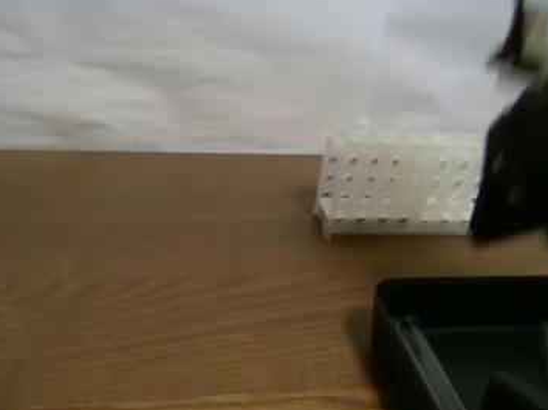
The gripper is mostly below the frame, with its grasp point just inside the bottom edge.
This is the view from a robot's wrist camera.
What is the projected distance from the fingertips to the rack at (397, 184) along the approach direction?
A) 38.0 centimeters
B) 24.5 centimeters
A
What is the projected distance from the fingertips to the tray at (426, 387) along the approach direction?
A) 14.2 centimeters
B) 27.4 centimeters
A
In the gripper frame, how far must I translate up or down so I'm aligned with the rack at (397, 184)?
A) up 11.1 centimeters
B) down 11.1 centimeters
B
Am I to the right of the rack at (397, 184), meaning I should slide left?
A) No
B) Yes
A
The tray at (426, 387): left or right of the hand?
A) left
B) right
B
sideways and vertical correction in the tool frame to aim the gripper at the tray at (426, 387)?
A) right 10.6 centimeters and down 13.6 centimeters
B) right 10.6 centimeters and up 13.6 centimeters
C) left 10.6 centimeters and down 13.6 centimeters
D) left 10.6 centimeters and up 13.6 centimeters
A
